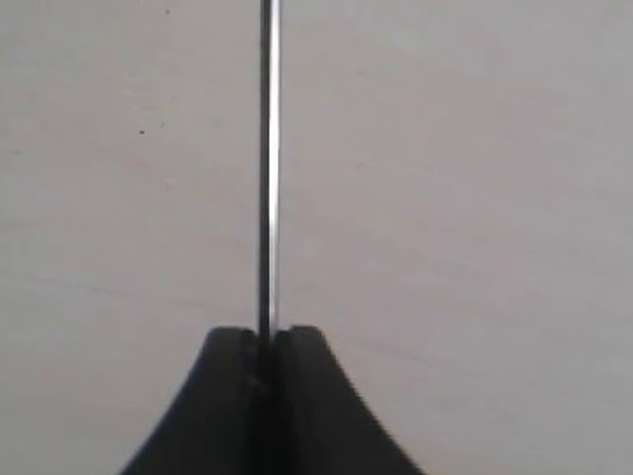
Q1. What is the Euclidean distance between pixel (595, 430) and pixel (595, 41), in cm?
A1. 11

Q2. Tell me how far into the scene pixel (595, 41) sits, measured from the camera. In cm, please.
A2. 24

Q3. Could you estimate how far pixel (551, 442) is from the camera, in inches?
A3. 10

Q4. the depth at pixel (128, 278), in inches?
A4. 10

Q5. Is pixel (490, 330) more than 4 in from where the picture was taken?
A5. yes

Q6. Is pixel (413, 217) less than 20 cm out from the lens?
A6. no

